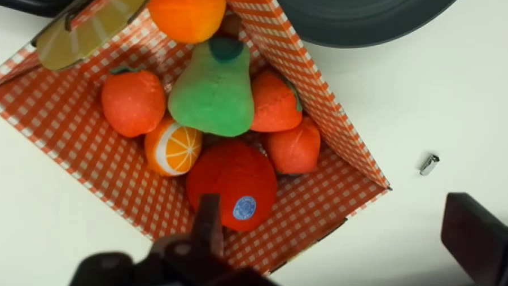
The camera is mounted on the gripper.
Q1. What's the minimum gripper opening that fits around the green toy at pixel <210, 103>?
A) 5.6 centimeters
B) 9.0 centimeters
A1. A

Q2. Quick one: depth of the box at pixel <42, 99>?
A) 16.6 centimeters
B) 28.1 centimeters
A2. B

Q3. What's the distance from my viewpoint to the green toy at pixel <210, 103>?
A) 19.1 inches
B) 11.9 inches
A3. B

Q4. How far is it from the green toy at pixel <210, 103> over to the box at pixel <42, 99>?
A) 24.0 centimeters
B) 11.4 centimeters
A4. B

